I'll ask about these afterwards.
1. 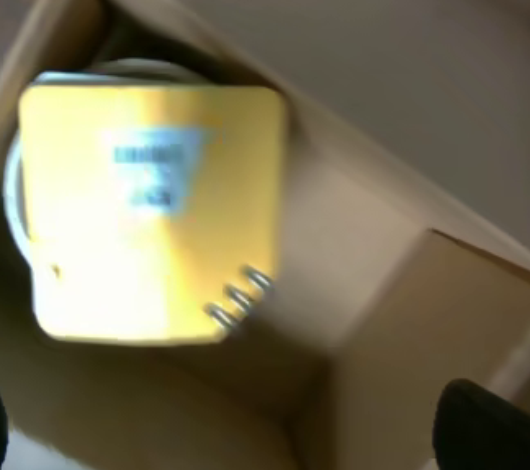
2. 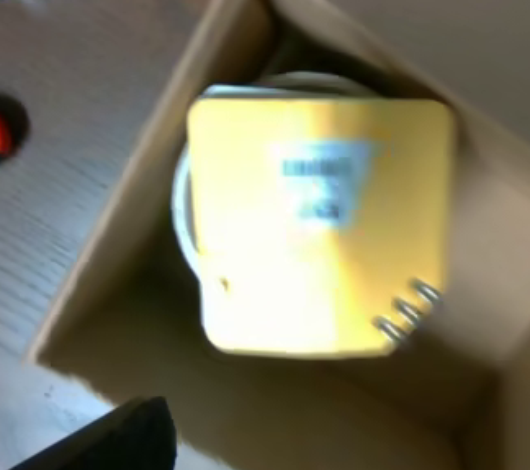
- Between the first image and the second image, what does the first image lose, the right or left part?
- Left.
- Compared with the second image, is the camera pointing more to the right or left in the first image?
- Right.
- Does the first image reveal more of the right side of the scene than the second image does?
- Yes.
